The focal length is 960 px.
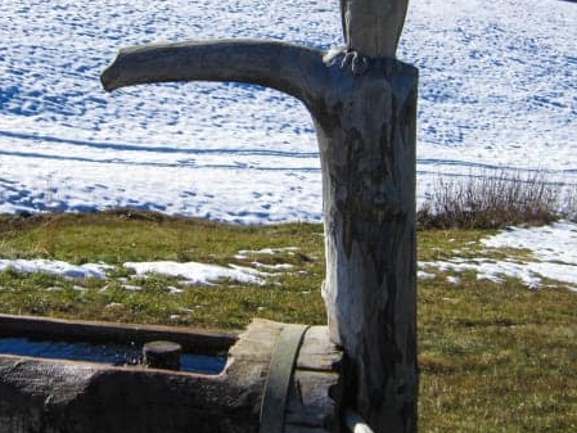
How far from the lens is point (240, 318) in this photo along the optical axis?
1023cm

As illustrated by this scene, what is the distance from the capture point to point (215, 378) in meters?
4.18

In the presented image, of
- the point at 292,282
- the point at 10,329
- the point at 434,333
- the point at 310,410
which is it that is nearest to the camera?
the point at 310,410

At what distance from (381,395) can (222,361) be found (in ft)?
3.70

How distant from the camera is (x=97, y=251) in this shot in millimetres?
13212

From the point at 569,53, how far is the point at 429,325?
29612 millimetres

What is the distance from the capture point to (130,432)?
4151mm

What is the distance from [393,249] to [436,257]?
11.6 meters

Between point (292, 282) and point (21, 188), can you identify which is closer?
point (292, 282)

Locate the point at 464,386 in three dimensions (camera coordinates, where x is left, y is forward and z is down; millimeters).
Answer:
(-1581, 8904, 1515)

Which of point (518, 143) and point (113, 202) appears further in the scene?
point (518, 143)

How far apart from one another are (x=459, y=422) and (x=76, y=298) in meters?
4.28

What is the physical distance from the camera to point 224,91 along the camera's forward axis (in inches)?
1060

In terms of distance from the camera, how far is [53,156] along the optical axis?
20.2m

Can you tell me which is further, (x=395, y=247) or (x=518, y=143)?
(x=518, y=143)

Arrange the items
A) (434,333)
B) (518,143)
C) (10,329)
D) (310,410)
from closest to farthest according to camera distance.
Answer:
(310,410) < (10,329) < (434,333) < (518,143)

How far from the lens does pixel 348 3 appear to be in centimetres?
439

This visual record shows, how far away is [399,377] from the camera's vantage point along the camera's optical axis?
14.8ft

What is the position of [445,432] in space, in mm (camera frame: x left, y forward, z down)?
(-1179, 7493, 1619)

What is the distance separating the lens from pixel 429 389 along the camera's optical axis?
28.5 feet

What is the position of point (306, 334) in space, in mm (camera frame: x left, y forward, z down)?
(-81, 4524, 543)

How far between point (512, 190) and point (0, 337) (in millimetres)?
16748

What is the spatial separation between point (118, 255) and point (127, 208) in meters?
4.43
